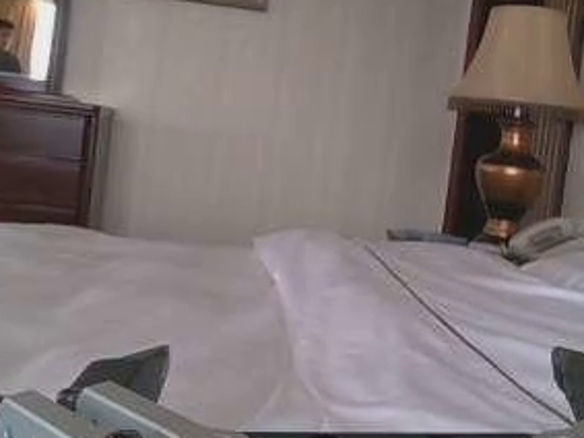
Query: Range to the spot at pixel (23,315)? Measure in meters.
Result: 0.91 m
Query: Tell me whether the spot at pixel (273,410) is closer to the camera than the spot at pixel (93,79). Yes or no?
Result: Yes
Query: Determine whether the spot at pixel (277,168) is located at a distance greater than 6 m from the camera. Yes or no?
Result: No
